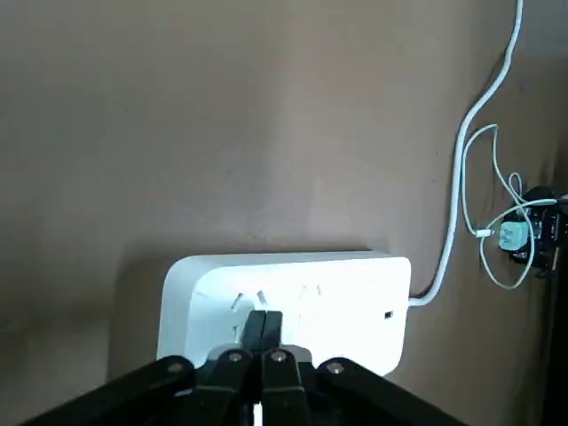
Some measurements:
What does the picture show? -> A black gripper is in front of a white power strip with a cable on a plain brownish surface, with a thin looped cable and a dark object at the right.
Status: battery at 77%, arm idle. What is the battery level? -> 77%
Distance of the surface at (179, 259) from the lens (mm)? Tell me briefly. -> It's about 162 mm away.
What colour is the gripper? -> The gripper is black.
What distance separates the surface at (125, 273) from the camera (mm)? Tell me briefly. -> Depth: 146 mm.
